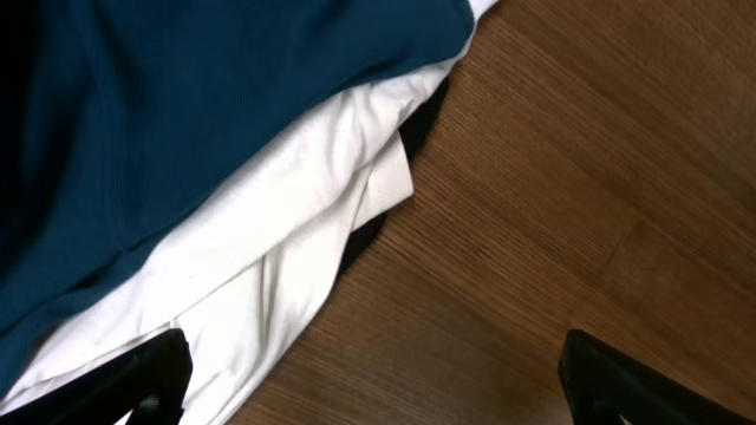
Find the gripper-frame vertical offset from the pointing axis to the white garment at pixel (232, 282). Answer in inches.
1 inch down.
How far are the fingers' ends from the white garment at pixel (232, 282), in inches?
4 inches.
